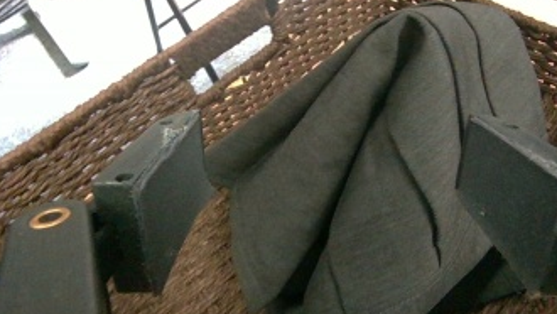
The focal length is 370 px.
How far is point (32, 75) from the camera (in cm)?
129.6
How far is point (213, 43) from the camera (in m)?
0.256
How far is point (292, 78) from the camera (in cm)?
34.7
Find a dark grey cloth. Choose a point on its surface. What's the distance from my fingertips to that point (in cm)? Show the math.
Where the fingertips would meet: at (330, 147), depth ≈ 11.4 cm
Dark grey cloth: at (360, 240), depth ≈ 16.5 cm
Ahead = object depth − fingertip depth = 16.5 − 11.4 = 5.1 cm
Right of the fingertips ≈ 1.8 cm
Down from the fingertips ≈ 4.5 cm
Distance = √(ahead² + right² + down²) = √(5.1² + 1.8² + 4.5²) = 7.0 cm
